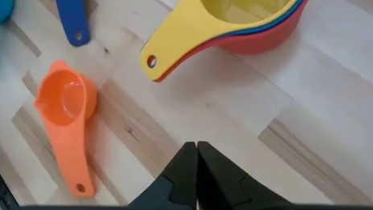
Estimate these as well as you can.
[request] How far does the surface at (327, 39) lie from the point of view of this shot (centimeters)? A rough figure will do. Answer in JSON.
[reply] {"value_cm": 22}
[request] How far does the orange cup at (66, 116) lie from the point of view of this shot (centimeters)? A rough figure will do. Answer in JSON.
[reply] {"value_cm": 27}
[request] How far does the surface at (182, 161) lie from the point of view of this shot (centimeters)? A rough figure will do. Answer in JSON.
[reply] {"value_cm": 8}
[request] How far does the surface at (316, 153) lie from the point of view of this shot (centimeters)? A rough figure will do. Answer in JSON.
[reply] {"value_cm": 21}
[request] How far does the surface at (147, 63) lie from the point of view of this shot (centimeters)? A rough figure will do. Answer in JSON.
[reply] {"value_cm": 21}
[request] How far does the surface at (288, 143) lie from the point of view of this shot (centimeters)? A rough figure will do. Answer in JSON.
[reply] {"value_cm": 21}
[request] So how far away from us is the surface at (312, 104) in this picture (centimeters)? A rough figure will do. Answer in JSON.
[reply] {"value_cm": 21}
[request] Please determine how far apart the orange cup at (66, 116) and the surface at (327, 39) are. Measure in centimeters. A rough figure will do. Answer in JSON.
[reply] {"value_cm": 26}
